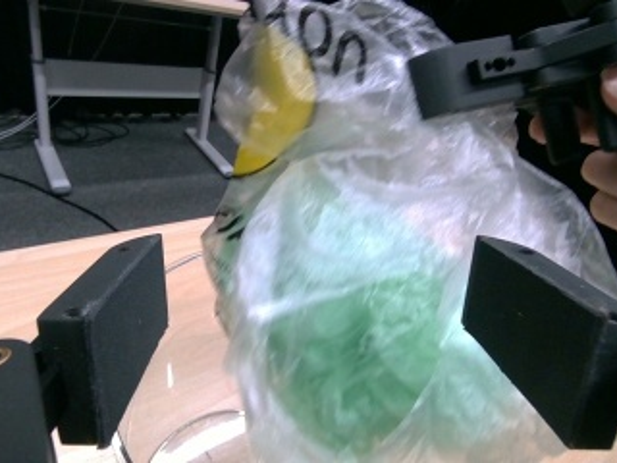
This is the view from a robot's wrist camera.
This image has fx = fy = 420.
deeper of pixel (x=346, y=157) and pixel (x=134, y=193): Pixel (x=134, y=193).
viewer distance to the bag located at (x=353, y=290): 12.8 cm.
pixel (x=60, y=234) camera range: 141.2 cm.
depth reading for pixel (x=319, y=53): 14.8 cm.
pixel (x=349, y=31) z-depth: 14.9 cm.
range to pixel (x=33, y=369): 5.5 cm.
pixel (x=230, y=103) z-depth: 15.9 cm.
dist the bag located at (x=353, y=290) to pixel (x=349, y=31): 9.1 cm.
